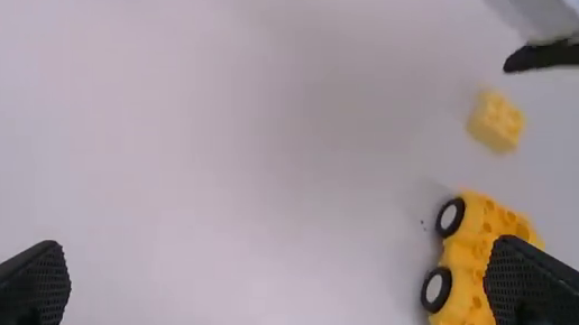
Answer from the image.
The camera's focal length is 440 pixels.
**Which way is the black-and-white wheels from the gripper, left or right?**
right

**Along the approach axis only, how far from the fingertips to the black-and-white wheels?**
4.5 inches

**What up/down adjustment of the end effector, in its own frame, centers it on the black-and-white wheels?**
5.5 inches down

